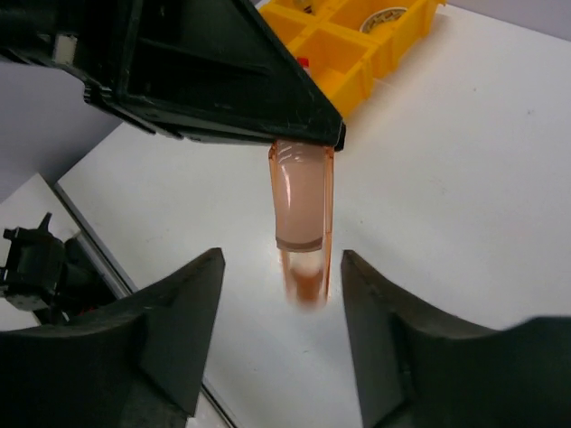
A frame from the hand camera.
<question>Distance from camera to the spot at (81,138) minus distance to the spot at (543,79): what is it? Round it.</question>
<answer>20 centimeters.</answer>
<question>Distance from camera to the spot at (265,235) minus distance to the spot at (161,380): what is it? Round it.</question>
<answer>42 centimeters.</answer>
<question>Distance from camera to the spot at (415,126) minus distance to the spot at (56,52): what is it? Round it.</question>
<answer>40 centimeters.</answer>
